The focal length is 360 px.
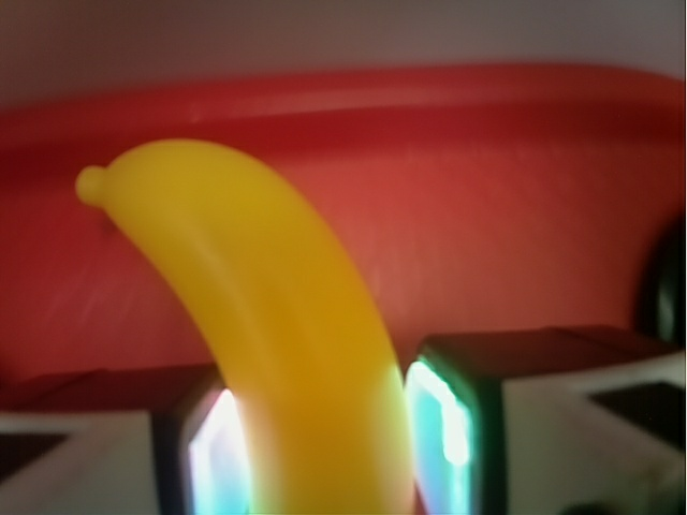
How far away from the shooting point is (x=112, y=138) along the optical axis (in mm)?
93

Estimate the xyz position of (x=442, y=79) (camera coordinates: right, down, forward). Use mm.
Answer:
(31, -48, 91)

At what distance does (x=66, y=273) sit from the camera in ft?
0.316

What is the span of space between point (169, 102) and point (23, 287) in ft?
0.221

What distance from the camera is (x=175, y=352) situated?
0.316 ft

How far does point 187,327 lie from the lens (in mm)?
97

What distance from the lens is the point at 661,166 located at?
10.3 centimetres

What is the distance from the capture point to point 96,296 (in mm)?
96

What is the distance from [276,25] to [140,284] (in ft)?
0.276

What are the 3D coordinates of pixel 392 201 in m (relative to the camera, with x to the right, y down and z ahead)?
(0.019, -0.017, 0.100)

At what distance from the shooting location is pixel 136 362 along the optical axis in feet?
0.313

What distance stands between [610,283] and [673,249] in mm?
20

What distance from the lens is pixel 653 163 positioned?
103mm

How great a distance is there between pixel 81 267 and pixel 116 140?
1.46 inches

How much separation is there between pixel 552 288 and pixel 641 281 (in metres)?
0.029

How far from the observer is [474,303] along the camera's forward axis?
0.325ft

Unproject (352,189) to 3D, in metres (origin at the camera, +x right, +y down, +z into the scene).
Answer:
(0.007, -0.021, 0.100)

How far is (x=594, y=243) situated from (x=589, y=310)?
0.020 meters
